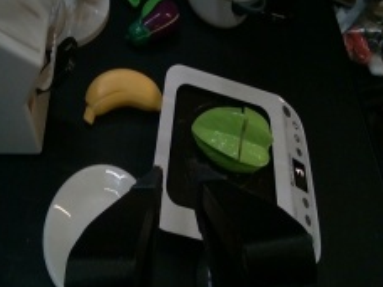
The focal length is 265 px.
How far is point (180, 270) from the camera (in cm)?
24.4
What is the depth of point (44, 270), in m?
0.22
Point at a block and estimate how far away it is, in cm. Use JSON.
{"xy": [4, 44], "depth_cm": 17.7}
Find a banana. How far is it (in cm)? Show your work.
Location: (124, 89)
Endpoints: (86, 99), (156, 86)
Size in the image = sqrt((156 - 86)**2 + (99 - 86)**2) = 71 px
True size ~ 7.7 cm
Distance = focal length * true size / size in the image = 265 * 7.7 / 71 = 28.7 cm
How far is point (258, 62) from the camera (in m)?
0.38
